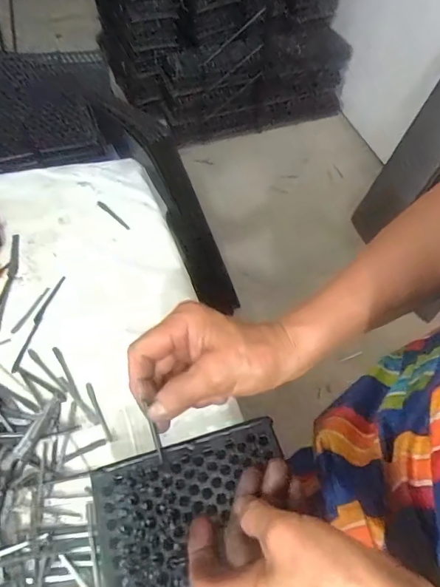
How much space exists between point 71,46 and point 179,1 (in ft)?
4.122

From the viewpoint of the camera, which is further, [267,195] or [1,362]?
[267,195]

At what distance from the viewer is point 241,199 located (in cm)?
142.9

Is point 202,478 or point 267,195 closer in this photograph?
point 202,478

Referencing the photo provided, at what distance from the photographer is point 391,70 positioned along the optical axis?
64.62 inches

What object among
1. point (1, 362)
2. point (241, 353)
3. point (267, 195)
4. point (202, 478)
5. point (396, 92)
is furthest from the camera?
point (396, 92)

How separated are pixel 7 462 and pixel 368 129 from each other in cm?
159.8

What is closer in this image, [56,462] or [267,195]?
[56,462]

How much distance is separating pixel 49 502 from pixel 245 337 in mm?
243

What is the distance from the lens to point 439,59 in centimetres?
109.9

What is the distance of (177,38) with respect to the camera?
1522 mm

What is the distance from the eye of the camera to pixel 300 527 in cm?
24.9

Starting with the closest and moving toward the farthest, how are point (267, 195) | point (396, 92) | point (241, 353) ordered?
point (241, 353)
point (267, 195)
point (396, 92)

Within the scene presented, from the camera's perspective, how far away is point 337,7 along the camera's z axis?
5.029 feet

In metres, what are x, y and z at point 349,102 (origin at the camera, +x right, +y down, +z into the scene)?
(0.485, -0.714, 1.683)

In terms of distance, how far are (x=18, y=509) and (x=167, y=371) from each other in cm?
19.5

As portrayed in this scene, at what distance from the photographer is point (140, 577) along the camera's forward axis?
11.96 inches

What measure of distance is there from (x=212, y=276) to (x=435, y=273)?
61.4cm

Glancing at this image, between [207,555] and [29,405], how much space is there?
9.67 inches

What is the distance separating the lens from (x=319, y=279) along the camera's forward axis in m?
1.323

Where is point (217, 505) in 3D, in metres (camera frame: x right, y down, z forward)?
(-0.002, 0.154, 0.327)

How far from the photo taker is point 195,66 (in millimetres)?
1491

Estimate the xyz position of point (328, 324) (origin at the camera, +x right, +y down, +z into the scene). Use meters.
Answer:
(0.077, 0.022, 0.320)
